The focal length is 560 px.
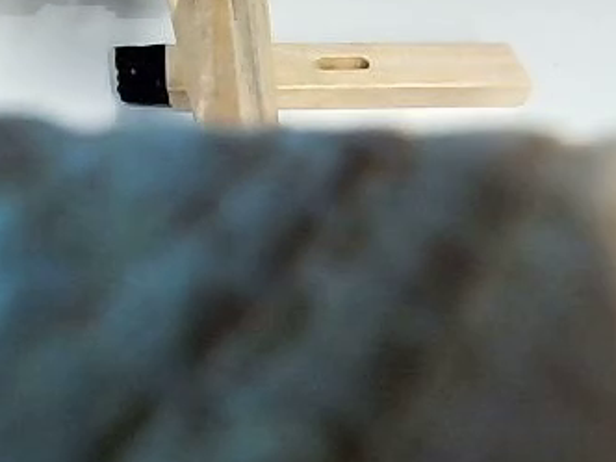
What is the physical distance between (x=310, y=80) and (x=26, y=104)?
154 mm

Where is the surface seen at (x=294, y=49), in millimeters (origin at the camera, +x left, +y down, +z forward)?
(8, -103, 314)

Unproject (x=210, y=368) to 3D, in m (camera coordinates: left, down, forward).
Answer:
(0.017, 0.024, 0.100)

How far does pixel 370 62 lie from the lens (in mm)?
312

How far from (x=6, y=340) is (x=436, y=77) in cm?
27.1

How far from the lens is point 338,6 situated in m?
0.35

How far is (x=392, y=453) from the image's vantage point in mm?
96

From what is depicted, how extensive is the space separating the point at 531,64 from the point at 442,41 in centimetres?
5.5

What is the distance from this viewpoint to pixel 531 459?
103 millimetres

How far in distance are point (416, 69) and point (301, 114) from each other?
71 mm

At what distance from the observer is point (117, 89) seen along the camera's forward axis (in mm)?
304

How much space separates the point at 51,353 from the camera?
9.5 centimetres

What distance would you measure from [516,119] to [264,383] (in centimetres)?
27.2

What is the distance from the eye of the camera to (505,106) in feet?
1.07

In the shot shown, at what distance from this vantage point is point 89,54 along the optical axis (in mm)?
313

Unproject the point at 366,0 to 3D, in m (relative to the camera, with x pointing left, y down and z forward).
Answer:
(-0.037, -0.147, 0.359)

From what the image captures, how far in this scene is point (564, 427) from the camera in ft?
0.36
